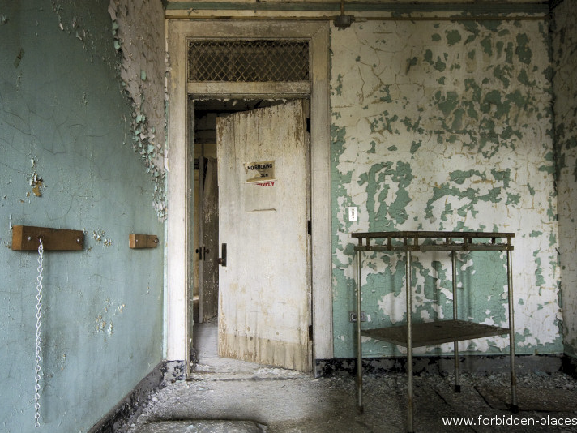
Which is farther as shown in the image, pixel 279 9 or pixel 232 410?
pixel 279 9

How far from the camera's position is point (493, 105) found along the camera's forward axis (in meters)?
2.84

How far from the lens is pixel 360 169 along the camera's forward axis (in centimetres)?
279

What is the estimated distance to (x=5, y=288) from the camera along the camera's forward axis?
120 centimetres

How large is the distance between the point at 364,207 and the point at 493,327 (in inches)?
46.1

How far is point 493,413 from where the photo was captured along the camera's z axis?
2119mm

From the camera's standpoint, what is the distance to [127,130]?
7.12ft

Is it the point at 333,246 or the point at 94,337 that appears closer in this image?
the point at 94,337

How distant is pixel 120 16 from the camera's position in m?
2.10

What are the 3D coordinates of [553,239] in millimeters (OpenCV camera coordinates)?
(2079, 181, 2775)

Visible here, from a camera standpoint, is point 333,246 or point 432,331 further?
point 333,246

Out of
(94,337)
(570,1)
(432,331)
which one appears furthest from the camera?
(570,1)

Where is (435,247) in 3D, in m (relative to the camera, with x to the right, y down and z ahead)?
(0.80, 0.17, 1.93)

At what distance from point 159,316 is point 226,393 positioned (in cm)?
74

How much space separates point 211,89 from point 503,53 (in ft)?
7.73

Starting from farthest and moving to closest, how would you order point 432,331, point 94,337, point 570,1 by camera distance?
point 570,1, point 432,331, point 94,337

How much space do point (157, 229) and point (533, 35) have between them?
3.31 metres

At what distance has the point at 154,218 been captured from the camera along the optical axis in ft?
8.46

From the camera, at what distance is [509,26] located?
2.85 meters

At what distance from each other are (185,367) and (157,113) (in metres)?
1.90

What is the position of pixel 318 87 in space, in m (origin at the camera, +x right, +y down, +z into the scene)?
(0.24, -1.02, 2.83)

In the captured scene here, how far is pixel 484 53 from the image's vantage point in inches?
112

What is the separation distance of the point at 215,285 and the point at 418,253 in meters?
3.06
